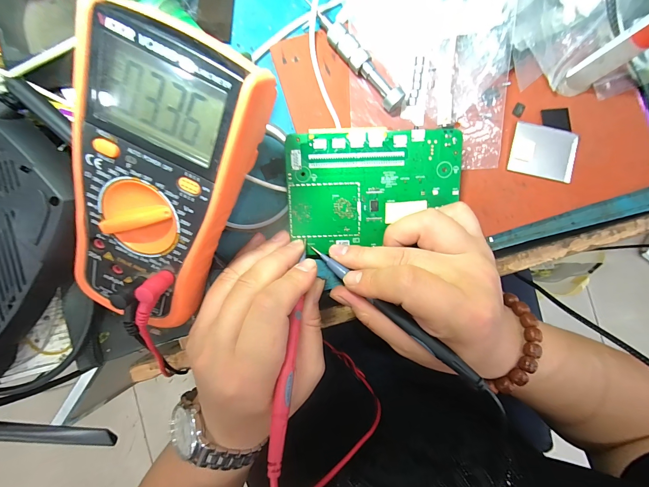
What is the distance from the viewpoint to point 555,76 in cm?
22.9

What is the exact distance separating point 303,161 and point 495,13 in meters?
0.17

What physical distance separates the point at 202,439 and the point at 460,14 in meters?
0.36

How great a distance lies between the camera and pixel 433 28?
217mm

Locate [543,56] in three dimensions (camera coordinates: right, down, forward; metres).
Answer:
(0.172, -0.146, 0.225)

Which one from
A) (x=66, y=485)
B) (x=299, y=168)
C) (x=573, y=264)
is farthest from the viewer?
(x=66, y=485)

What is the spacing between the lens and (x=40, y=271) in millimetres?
191

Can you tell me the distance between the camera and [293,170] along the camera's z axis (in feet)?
0.69

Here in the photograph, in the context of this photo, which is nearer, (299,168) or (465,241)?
(465,241)

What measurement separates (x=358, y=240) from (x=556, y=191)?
171mm

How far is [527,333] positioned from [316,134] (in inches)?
8.53

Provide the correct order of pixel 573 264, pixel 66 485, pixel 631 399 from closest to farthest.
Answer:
pixel 631 399 → pixel 573 264 → pixel 66 485

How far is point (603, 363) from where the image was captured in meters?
0.24

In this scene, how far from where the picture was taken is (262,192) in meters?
0.23

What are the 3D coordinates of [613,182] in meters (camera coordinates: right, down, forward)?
(0.238, -0.051, 0.236)

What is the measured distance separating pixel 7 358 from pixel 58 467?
151.4cm

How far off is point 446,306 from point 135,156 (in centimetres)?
18.4

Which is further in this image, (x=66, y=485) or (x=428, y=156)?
(x=66, y=485)

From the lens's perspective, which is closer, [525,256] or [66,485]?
[525,256]

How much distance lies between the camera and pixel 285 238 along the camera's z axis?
216 millimetres

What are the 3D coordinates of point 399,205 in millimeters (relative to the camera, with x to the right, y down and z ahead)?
(56, -28, 216)

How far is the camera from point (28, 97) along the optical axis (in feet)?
0.60

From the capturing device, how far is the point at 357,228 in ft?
0.72
